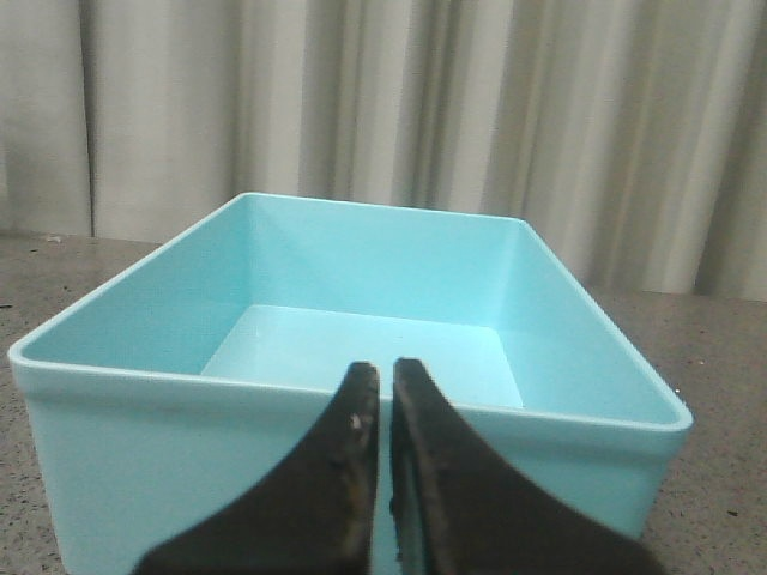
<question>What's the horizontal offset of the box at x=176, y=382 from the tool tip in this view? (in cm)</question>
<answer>It's 6.8 cm to the left.</answer>
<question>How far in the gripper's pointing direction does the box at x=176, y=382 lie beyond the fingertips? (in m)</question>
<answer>Looks like 0.077 m.</answer>
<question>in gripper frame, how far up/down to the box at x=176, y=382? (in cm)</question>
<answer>The gripper should go 3.6 cm down.</answer>
